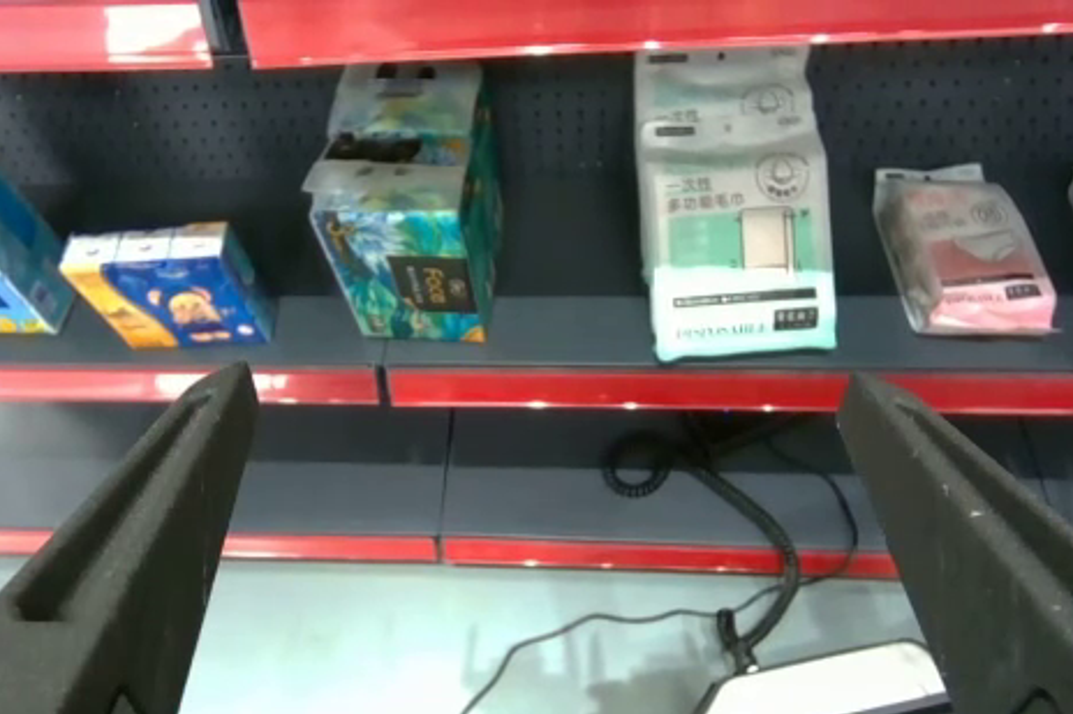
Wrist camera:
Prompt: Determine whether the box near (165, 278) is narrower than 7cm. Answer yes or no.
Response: no

